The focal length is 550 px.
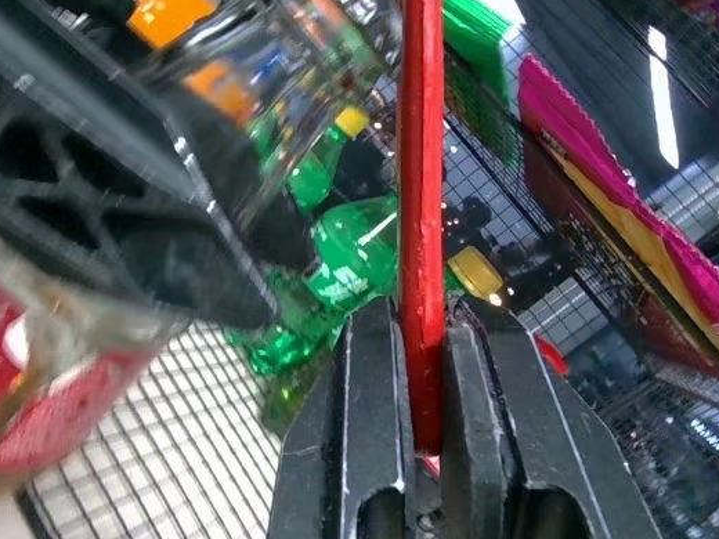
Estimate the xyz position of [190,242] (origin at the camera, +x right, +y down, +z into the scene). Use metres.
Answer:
(-0.023, -0.004, 0.073)

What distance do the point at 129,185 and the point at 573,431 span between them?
63mm

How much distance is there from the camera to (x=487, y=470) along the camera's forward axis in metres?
0.062

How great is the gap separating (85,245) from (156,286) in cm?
1.1

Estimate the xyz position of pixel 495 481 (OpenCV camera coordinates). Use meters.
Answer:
(0.015, 0.024, 0.061)

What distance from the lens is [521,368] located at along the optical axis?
72mm

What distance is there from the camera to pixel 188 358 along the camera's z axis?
0.304m

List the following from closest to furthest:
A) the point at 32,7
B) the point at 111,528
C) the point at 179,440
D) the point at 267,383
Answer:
the point at 32,7, the point at 111,528, the point at 179,440, the point at 267,383

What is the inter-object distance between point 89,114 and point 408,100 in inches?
1.77

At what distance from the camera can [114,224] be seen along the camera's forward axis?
0.072 m

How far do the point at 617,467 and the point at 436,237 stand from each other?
0.126 ft

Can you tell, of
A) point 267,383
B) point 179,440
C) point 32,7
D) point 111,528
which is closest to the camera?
point 32,7

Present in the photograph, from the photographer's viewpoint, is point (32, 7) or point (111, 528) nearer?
point (32, 7)

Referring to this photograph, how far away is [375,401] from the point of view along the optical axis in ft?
0.223

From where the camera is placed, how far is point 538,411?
0.066 m

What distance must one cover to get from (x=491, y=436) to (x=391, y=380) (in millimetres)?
14

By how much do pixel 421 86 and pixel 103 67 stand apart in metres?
0.045

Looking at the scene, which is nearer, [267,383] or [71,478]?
[71,478]

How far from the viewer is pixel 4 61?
6.3 cm

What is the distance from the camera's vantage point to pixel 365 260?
32.3 cm

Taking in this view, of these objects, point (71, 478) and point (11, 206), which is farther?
point (71, 478)

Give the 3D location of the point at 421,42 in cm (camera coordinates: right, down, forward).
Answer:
(1.0, -3.6, 8.4)

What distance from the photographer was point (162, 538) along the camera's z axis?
20.8cm
